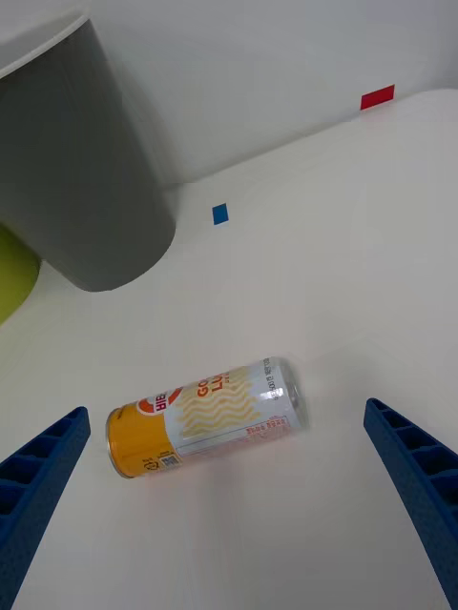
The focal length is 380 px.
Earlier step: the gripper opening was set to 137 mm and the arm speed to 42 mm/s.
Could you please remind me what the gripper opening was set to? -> The gripper opening was set to 137 mm.
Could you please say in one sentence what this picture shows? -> A drink can lies on its side on a white surface between two blue gripper fingers, with a grey bin-like container behind it.
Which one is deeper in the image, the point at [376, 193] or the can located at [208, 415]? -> the point at [376, 193]
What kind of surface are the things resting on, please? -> A smooth white surface
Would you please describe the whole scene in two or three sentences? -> An orange and silver drink can lies on its side on a plain white surface, with a blue gripper finger on either side of the view. Behind it, at the upper left, stands a tapered grey container, with part of a yellow-green object at the left edge. A small blue mark and a red mark can be seen farther back.
